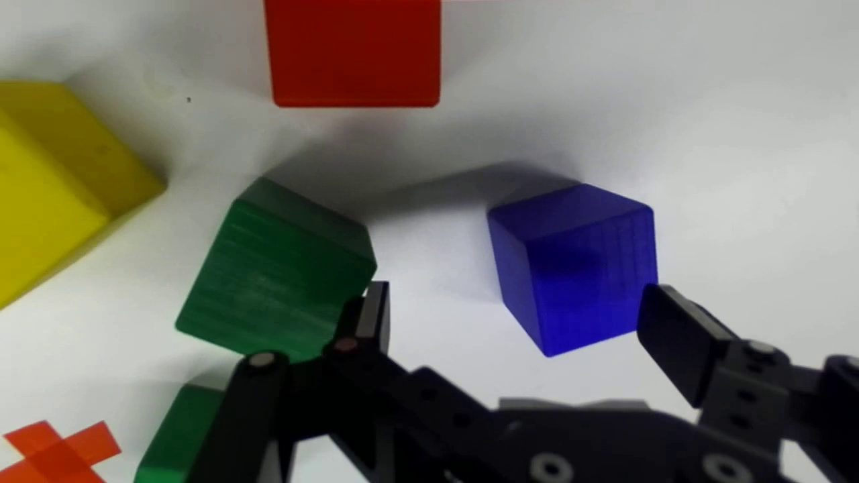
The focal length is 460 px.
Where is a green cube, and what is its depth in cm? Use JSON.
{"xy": [290, 260], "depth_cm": 14.8}
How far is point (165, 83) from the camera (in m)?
0.17
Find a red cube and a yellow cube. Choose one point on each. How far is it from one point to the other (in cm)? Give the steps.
Red cube: pixel (353, 47), depth ≈ 13.3 cm
Yellow cube: pixel (76, 180), depth ≈ 13.4 cm
Gap across the image ≈ 8.9 cm
Depth gap = 13.4 - 13.3 = 0.1 cm
Straight-line distance = √(gap across the image² + depth gap²) = √(8.9² + 0.1²) = 8.9 cm
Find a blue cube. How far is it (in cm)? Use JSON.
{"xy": [574, 237], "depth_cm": 16.3}
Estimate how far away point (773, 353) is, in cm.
11.1
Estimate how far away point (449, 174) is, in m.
0.20
